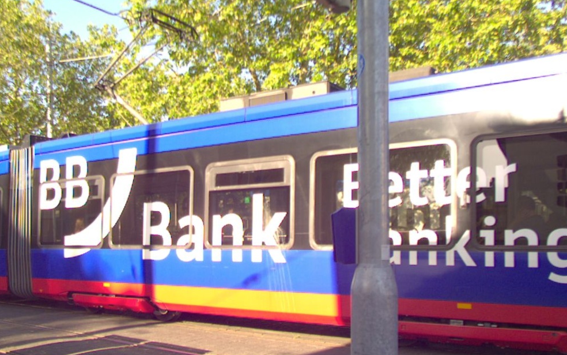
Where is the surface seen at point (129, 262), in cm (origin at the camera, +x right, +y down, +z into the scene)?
(-257, 137, 933)

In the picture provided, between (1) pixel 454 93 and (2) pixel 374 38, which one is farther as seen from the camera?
(1) pixel 454 93

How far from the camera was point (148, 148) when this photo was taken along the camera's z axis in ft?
30.7

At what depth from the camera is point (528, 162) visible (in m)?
6.53

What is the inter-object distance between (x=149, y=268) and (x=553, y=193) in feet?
20.0

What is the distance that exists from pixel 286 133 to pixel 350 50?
6193mm

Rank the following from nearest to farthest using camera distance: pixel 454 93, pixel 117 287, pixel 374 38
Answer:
1. pixel 374 38
2. pixel 454 93
3. pixel 117 287

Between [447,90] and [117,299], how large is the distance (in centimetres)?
602

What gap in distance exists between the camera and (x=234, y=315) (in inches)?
329

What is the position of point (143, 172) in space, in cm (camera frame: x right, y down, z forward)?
(-233, -8, 935)

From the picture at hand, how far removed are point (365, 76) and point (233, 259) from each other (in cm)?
660

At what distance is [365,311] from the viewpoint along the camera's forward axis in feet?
23.8

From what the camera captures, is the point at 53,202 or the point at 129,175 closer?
the point at 129,175

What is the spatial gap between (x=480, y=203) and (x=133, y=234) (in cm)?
546

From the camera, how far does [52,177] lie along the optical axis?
34.5 feet

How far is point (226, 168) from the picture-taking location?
8.46m

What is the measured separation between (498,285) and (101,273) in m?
6.36

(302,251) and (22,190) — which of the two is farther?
(22,190)

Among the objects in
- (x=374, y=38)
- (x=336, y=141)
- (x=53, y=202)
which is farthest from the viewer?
(x=53, y=202)

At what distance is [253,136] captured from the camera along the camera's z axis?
328 inches

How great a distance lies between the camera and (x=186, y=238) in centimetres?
922

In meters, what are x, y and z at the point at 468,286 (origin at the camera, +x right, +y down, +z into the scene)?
(2.07, 1.20, 6.67)

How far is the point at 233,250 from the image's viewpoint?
8.27m
